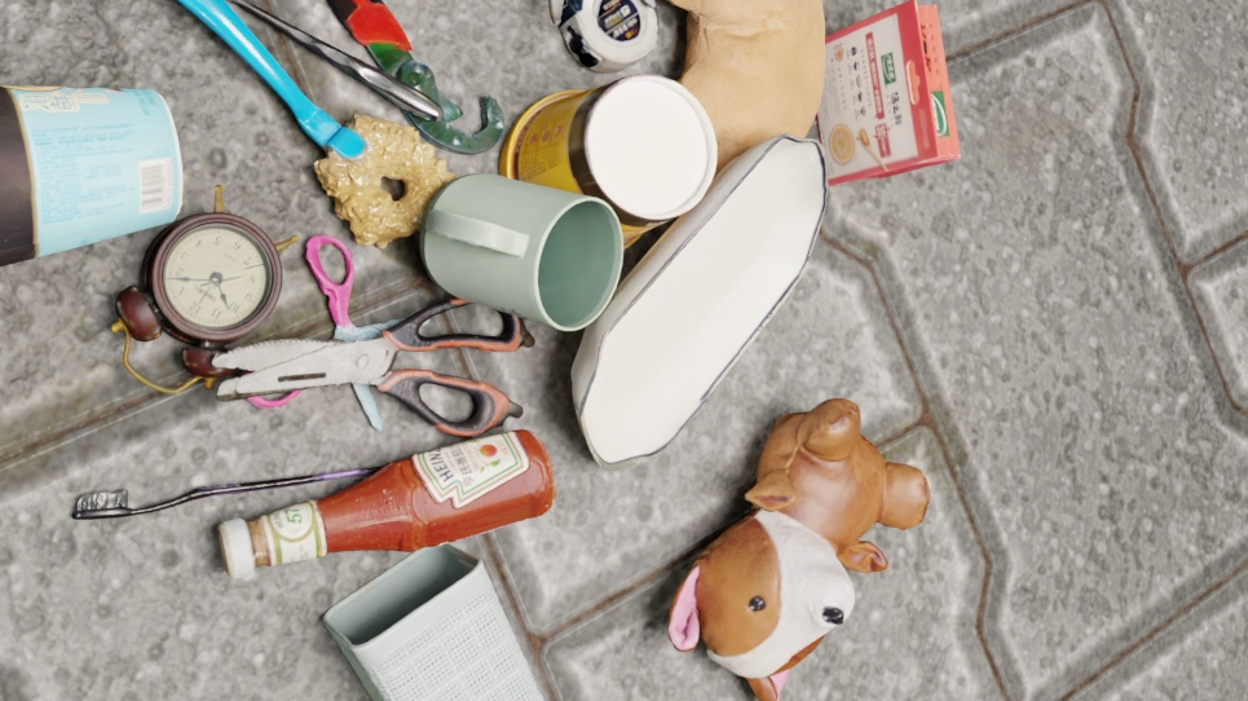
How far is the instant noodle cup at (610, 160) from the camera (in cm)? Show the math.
Edges: (530, 105), (698, 202)
Physical size parallel to the image plane ≈ 12.8 cm
Size in pixels = sqrt((698 - 530)^2 + (202 - 105)^2) = 194 px
Focal length ≈ 1190 px
Distance = focal length * physical size / size in pixels = 1190 * 12.8 / 194 = 78.5 cm
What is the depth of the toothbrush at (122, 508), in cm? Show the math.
Edges: (74, 501), (371, 473)
Physical size parallel to the image plane ≈ 18.1 cm
Size in pixels = sqrt((371 - 74)^2 + (501 - 473)^2) = 298 px
Distance = focal length * physical size / size in pixels = 1190 * 18.1 / 298 = 72.3 cm
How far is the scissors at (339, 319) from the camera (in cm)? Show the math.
Edges: (317, 235), (282, 405)
Physical size parallel to the image plane ≈ 11.1 cm
Size in pixels = sqrt((317 - 282)^2 + (405 - 235)^2) = 174 px
Distance = focal length * physical size / size in pixels = 1190 * 11.1 / 174 = 75.9 cm
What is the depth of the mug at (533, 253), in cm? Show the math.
Edges: (420, 226), (620, 276)
Physical size parallel to the image plane ≈ 12.6 cm
Size in pixels = sqrt((620 - 420)^2 + (276 - 226)^2) = 206 px
Distance = focal length * physical size / size in pixels = 1190 * 12.6 / 206 = 72.8 cm
